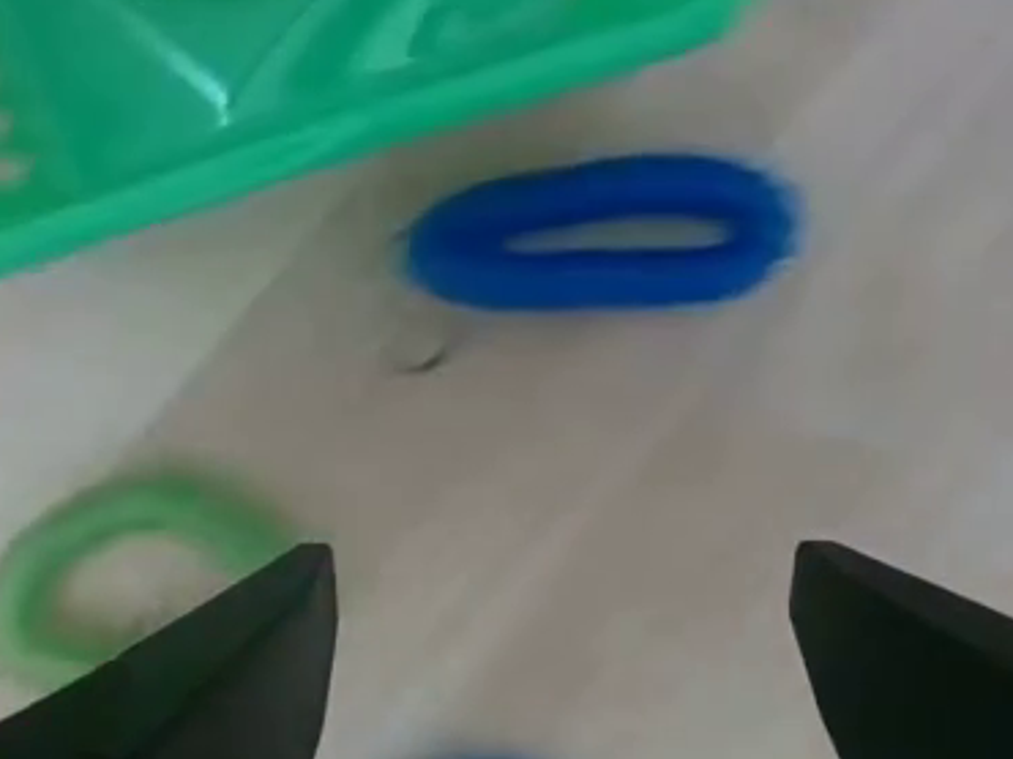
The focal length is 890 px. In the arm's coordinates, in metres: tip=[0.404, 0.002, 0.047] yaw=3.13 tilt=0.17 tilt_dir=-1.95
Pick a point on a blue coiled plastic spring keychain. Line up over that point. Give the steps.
Blue coiled plastic spring keychain: pixel (602, 225)
Going straight down, the gripper lands at: (513, 472)
Offset right in the image ≈ 0.014 m
Offset up in the image ≈ 0.044 m
Image right, in the arm's axes = (cos(yaw), sin(yaw)) = (cos(3.13), sin(3.13)) = (-1.000, 0.012)
Image up, in the arm's axes = (-sin(yaw), cos(yaw)) = (-0.012, -1.000)
Move = offset right × image right + offset up × image up = 0.014 × (-1.000, 0.012) + 0.044 × (-0.012, -1.000) = (-0.015, -0.044) m
Target = tip + move = (0.404, 0.002) + (-0.015, -0.044) = (0.389, -0.042) m
Distance to move = √((-0.015)² + (-0.044)²) = 0.046 m
Lined up before the move (within 0.02 m)? 0.046 ≥ 0.02, so no
